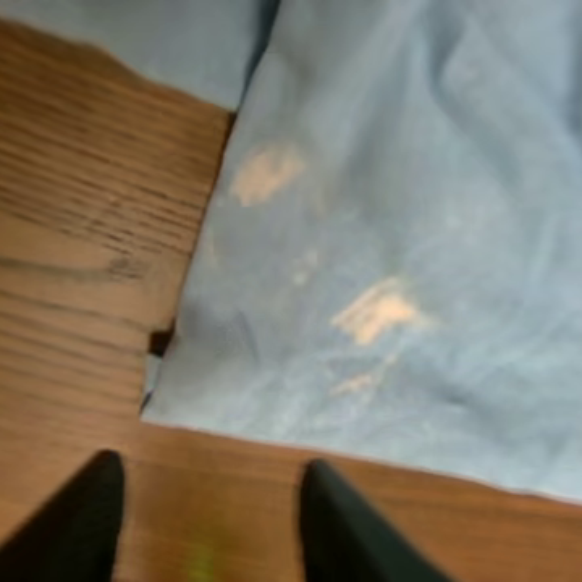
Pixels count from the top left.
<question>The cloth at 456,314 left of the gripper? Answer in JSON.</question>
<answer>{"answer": false}</answer>
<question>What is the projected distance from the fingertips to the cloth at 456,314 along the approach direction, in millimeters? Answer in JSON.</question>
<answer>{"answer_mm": 64}</answer>
